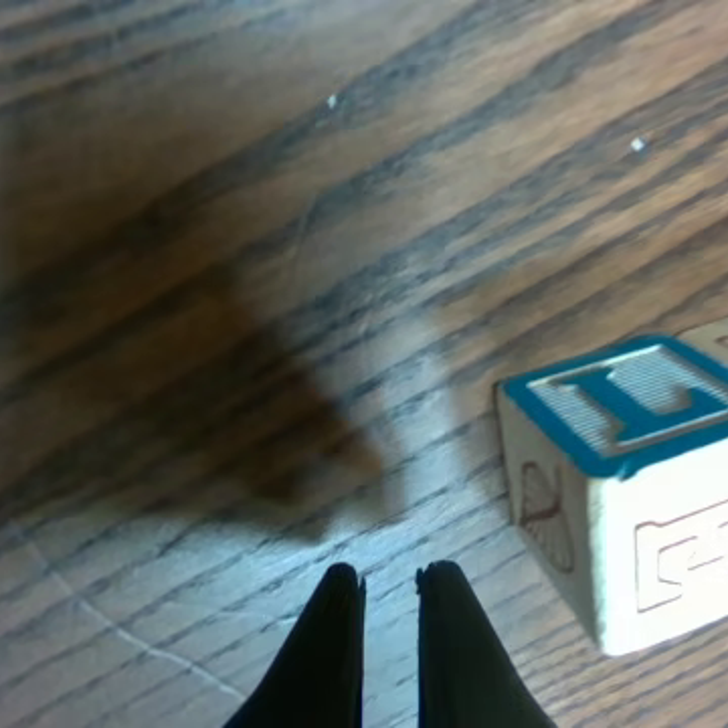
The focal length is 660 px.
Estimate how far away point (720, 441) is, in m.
0.079
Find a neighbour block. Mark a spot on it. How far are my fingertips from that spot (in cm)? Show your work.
Where the fingertips would meet: at (375, 598), depth ~ 9.5 cm
Neighbour block: at (656, 447), depth ~ 8.0 cm
Ahead = object depth - fingertip depth = 8.0 - 9.5 = -1.5 cm
Right of the fingertips ~ 3.5 cm
Down from the fingertips ~ -2.4 cm
Distance = sqrt(ahead**2 + right**2 + down**2) = sqrt((-1.5)**2 + 3.5**2 + (-2.4)**2) = 4.5 cm
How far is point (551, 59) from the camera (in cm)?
8.6
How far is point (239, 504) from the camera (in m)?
0.099
